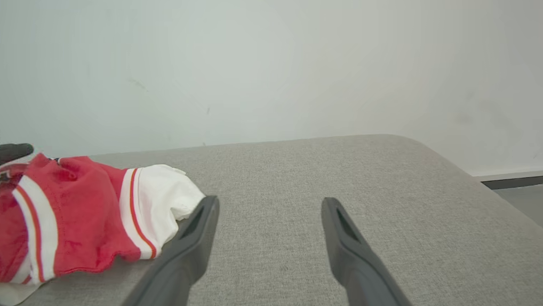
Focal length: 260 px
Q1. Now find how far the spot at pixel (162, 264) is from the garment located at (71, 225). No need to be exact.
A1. Approximately 18 cm.

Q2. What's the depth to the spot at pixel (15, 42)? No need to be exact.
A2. About 60 cm.

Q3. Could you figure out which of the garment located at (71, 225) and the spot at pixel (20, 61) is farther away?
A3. The spot at pixel (20, 61) is further.

